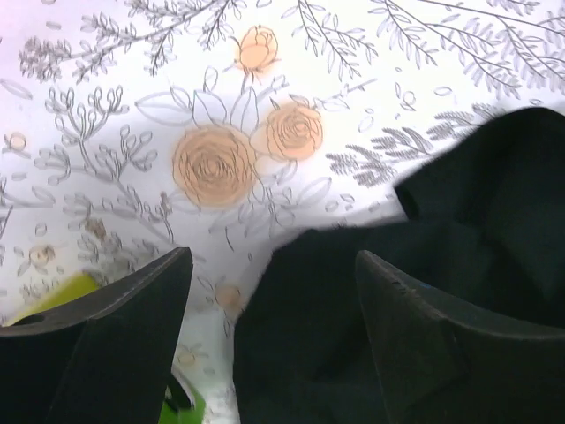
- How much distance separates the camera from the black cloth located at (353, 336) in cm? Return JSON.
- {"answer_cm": 16.7}
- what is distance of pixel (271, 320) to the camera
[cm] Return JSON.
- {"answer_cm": 17.4}
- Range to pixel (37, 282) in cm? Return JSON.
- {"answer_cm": 17.0}
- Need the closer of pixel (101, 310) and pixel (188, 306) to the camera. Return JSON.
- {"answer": "pixel (101, 310)"}
